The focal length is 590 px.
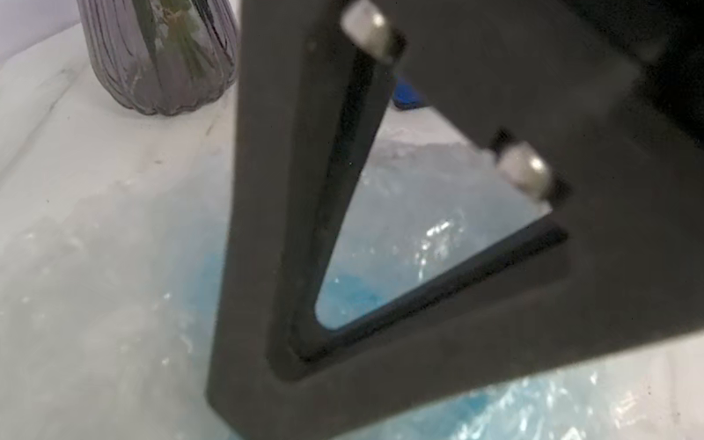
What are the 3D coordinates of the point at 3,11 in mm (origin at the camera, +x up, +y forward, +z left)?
(154, 495, 269)

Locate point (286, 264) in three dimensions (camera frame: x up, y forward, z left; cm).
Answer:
(-0.6, 8.3, 0.9)

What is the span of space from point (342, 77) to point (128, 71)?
0.385m

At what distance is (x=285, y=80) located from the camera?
69 mm

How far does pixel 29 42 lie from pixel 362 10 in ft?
1.777

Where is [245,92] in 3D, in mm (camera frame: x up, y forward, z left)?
(14, 73, 12)

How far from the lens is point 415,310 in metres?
0.084

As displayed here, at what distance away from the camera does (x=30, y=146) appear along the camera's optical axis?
1.397ft

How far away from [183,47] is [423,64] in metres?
0.378

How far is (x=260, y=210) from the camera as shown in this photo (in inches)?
3.15

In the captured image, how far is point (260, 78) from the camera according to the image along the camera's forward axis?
71 millimetres

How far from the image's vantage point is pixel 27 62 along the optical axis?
0.490 metres

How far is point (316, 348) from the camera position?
0.095 metres

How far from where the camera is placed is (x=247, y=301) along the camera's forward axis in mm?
88

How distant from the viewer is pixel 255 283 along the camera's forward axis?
0.282 ft
